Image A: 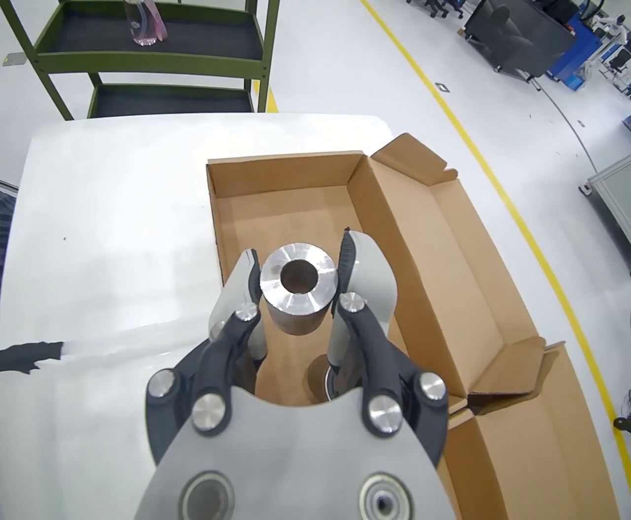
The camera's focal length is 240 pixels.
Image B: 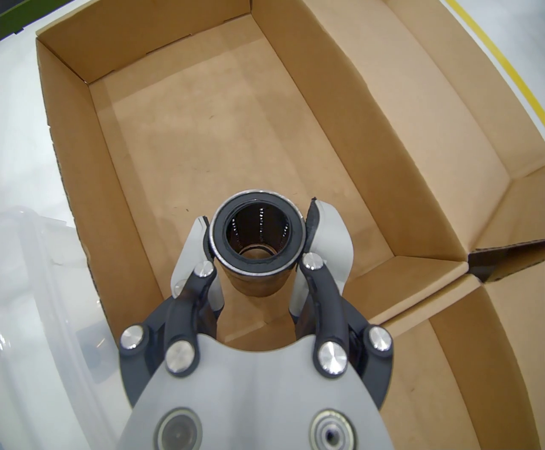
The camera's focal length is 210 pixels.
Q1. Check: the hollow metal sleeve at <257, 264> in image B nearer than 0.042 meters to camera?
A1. Nope.

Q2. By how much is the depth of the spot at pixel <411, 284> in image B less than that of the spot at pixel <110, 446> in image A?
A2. 0.084 meters.

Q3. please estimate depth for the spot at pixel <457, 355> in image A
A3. 0.243 meters.

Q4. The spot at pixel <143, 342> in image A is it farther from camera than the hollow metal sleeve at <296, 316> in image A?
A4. Yep.

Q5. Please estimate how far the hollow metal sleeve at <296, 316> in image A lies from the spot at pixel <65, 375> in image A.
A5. 0.280 meters.

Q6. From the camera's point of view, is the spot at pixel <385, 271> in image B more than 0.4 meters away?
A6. Nope.

